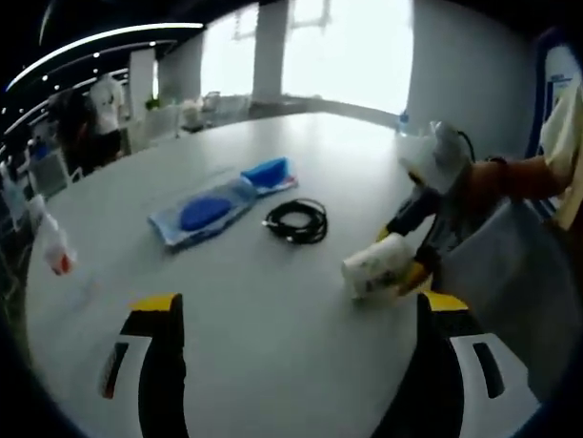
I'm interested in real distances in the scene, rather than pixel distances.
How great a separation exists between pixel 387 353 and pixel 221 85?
4.214 meters

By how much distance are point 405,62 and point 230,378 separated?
2.521 meters

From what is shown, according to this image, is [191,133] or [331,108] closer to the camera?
[331,108]

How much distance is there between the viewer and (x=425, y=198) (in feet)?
0.741

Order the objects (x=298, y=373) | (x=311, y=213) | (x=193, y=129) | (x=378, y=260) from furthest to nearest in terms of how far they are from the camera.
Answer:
(x=193, y=129) > (x=311, y=213) > (x=378, y=260) > (x=298, y=373)

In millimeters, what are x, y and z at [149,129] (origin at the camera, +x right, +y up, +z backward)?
(-1460, 885, -1528)

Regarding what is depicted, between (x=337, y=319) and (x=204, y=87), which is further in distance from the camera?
(x=204, y=87)

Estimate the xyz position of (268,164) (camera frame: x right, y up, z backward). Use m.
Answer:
(-0.056, 0.130, -0.471)

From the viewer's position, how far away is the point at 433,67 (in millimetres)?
1218

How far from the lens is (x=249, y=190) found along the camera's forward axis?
0.413m

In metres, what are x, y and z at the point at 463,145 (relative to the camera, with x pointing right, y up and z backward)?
(0.187, 0.078, -0.149)

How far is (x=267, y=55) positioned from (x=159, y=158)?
2.739 meters

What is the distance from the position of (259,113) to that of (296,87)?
2.064ft

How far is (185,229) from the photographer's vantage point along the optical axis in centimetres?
32.4

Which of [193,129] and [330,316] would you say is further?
[193,129]

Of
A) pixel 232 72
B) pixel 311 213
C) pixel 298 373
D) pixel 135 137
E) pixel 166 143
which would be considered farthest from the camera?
pixel 232 72

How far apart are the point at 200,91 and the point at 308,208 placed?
4.608 metres

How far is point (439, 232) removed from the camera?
183mm

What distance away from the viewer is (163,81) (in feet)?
13.833

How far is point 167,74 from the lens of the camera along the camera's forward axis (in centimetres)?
396.0

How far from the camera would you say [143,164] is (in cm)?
61.0

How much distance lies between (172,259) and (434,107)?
235.2 centimetres

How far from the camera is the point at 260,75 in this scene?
2.526 meters
